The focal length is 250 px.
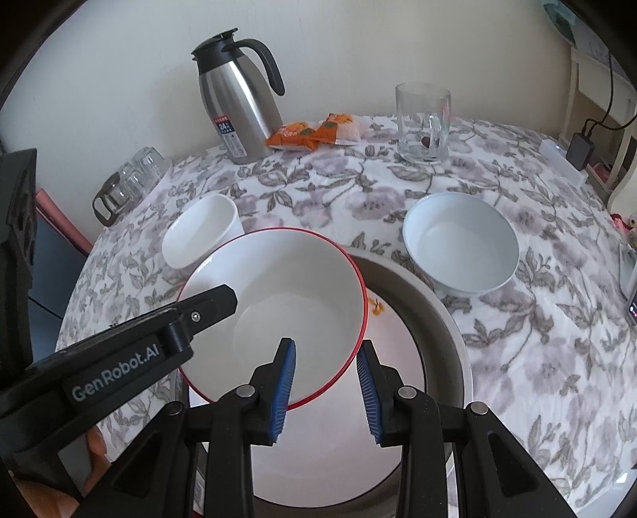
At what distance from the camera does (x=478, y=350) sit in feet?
0.611

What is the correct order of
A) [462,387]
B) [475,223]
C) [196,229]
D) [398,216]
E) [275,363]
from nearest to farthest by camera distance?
[275,363]
[462,387]
[475,223]
[398,216]
[196,229]

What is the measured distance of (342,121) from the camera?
1.173 ft

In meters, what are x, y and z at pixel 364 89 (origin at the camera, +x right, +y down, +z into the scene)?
(0.090, -0.410, 0.401)

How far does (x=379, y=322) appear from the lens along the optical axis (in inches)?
6.80

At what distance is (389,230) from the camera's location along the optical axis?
27.3 cm

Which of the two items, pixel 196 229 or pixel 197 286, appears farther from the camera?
pixel 196 229

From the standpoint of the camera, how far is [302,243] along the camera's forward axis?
0.498ft

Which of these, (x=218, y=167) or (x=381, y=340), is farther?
(x=218, y=167)

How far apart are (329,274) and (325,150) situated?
0.320 meters

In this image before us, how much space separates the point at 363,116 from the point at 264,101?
21.2cm

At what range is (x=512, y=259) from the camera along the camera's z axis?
170 mm

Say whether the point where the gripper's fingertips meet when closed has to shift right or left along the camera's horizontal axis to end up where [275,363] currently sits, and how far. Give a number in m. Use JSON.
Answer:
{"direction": "left", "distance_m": 0.020}

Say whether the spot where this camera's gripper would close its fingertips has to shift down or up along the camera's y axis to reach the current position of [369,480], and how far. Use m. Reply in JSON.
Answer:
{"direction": "down", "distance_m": 0.088}

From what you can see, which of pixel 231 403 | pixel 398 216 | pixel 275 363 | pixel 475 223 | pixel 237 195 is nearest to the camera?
pixel 231 403

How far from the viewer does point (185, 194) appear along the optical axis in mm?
440

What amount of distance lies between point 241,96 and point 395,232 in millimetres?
349

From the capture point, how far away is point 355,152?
35.8 cm

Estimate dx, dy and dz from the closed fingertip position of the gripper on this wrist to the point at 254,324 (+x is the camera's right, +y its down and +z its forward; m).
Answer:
(-0.053, -0.004, 0.049)

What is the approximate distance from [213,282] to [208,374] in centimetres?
6.4

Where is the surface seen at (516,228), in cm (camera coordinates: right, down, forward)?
(24.4, -6.5, 23.2)

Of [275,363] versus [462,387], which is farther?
[462,387]

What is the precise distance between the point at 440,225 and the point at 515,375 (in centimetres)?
17.0

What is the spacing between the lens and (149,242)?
0.389 metres

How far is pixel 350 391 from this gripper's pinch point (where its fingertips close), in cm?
6.4

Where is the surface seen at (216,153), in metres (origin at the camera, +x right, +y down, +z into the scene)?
(-0.264, -0.317, 0.508)

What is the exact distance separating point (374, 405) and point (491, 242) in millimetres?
211
